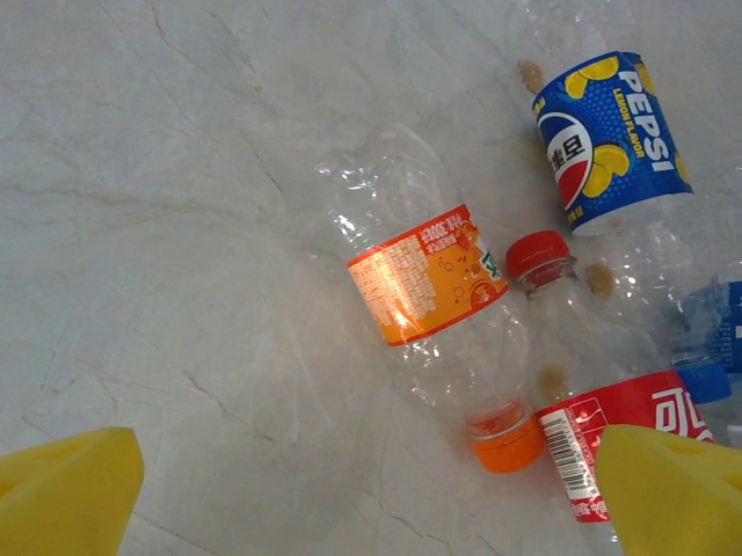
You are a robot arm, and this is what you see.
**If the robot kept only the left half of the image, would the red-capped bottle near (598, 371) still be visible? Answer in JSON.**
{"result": "no"}

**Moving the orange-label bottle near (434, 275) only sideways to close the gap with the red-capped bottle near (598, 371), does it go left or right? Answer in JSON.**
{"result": "right"}

